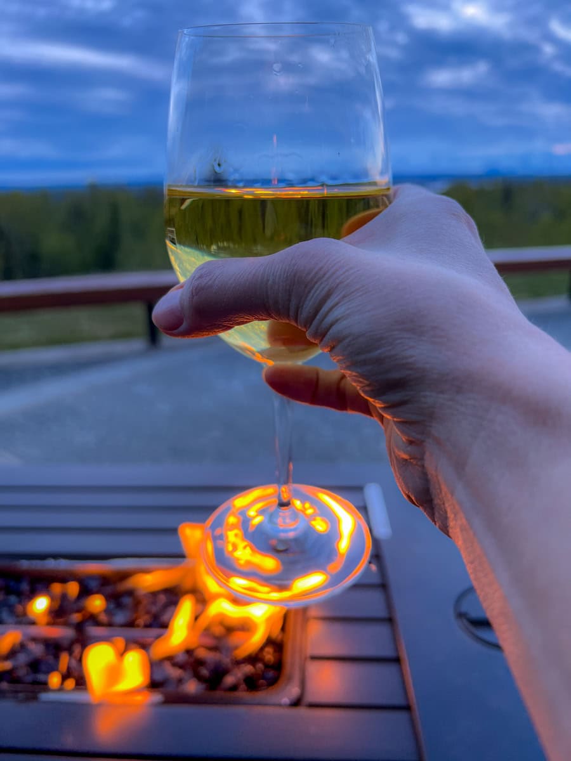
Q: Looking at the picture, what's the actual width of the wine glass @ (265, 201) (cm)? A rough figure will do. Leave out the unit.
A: 8
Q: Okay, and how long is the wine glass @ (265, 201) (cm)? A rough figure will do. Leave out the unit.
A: 20
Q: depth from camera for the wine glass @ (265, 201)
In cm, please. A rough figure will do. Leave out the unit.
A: 29
